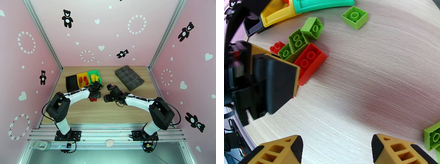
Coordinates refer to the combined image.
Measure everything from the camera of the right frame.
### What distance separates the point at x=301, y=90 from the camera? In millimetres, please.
189 millimetres

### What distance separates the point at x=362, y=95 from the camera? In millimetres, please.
156 millimetres

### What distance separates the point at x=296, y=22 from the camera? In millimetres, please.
225 millimetres

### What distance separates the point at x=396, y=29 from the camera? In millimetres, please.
150 millimetres

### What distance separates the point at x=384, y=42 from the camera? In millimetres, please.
155 millimetres

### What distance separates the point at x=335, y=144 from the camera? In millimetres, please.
157 millimetres

